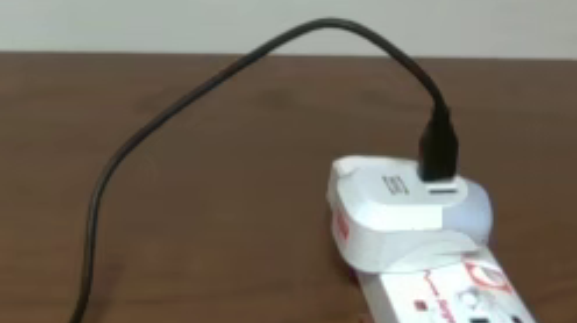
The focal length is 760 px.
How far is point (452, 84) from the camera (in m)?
0.583
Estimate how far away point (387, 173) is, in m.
0.349
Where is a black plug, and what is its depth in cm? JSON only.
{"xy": [440, 140], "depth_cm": 33.8}
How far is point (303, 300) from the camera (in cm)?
36.4
